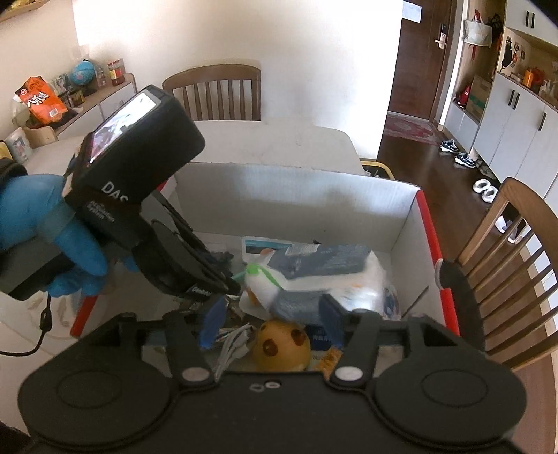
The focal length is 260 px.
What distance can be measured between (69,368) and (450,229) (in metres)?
1.788

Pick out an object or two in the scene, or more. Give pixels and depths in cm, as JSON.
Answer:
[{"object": "table", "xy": [272, 139], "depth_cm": 51.5}]

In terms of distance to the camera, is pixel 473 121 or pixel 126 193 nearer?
pixel 126 193

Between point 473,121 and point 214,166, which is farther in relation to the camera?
point 473,121

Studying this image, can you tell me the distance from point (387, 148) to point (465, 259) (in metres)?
1.607

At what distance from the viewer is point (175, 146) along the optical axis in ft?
0.377

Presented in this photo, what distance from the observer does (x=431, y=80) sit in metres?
2.073

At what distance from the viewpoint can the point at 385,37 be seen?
2.607ft

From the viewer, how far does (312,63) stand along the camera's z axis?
96.0 cm

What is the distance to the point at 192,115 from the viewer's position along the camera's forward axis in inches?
44.61

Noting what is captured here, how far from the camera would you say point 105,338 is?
7.0cm

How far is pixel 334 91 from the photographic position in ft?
3.444

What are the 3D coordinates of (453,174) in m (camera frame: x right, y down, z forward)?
(1.533, -0.540, 1.772)

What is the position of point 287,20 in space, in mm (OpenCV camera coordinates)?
(61, -925, 815)

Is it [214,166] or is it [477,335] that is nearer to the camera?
[214,166]

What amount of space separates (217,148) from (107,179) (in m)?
0.428

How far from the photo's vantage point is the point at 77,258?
11.9cm

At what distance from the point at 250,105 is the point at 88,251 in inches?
46.30
